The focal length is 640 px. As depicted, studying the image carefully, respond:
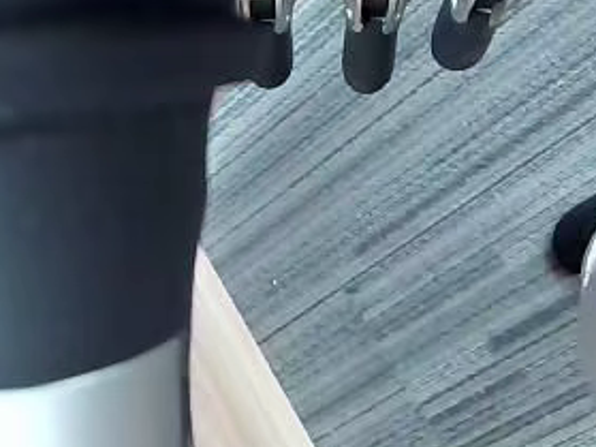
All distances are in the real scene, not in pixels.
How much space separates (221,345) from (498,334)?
0.876ft

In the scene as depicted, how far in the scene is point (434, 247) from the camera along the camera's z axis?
61.3cm

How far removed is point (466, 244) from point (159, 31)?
57.7 cm

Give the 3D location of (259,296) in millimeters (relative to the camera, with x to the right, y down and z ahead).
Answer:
(-42, 78, 685)

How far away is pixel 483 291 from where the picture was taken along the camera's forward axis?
59.6 cm

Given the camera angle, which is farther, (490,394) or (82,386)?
(490,394)

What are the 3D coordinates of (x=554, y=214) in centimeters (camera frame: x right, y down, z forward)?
(22.4, -0.7, 57.2)

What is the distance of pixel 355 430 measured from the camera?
643mm

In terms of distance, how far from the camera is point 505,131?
0.587 metres

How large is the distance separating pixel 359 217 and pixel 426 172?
3.07 inches

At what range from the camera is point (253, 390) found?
2.095ft

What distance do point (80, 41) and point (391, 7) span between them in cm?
15.0

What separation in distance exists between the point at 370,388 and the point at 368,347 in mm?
40

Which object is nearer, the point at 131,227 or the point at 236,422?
the point at 131,227

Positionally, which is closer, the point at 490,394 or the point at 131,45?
the point at 131,45

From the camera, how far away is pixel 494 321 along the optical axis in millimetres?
593

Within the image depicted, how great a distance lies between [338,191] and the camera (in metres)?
0.650

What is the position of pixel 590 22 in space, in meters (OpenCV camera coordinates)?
(0.249, -0.171, 0.560)

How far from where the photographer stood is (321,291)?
65.8 cm

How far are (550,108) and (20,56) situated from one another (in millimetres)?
588

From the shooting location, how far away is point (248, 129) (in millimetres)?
690
